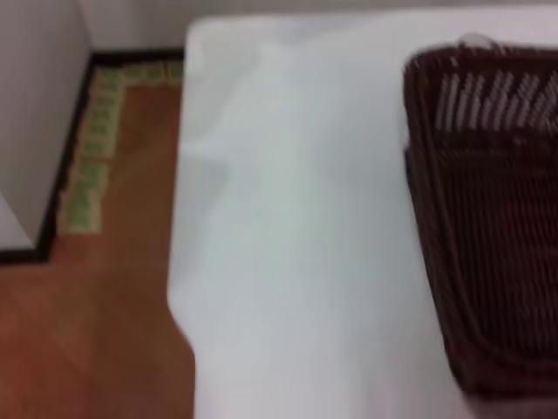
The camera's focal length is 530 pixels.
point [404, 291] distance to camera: 40.4 cm
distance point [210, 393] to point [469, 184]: 27.8 cm
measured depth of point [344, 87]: 55.2 cm
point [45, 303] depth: 113.4 cm
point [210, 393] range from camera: 35.7 cm
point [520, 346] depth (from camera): 37.6 cm
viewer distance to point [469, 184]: 46.5 cm
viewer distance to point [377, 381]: 36.2 cm
